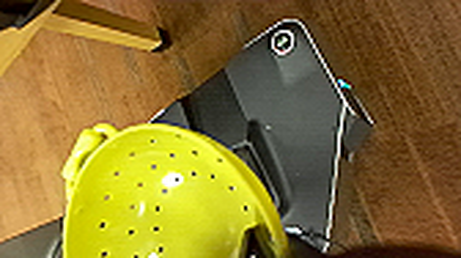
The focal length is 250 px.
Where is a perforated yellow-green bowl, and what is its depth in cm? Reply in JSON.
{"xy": [168, 198], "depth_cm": 16.7}
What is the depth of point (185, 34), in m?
1.057
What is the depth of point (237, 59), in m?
0.645
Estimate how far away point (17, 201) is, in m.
2.231
